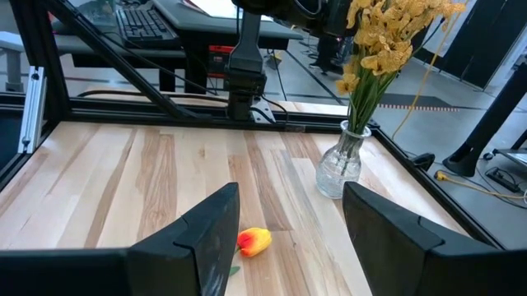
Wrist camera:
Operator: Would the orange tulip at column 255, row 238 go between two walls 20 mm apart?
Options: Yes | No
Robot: No
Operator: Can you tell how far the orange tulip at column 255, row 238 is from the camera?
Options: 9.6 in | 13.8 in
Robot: 13.8 in
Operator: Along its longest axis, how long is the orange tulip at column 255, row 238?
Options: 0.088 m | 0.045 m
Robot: 0.045 m
